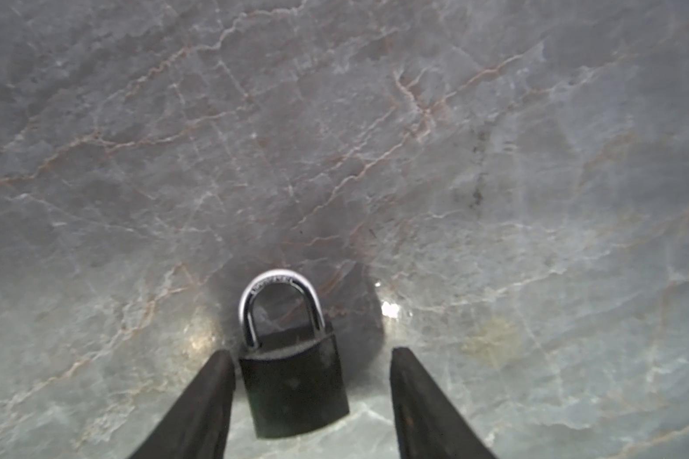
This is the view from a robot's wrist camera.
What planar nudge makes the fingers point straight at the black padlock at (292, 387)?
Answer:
Shift 4 mm to the left and 4 mm down.
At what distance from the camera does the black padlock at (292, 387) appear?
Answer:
It's about 93 mm away.
